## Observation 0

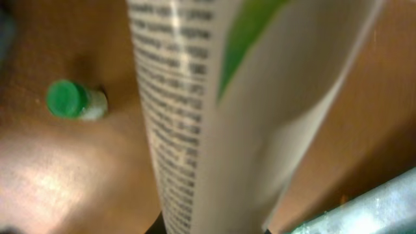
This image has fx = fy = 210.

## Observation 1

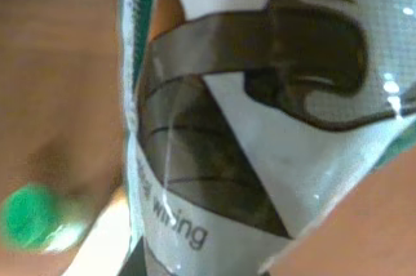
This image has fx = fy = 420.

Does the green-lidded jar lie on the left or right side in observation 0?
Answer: Left
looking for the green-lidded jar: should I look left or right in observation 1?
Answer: Left
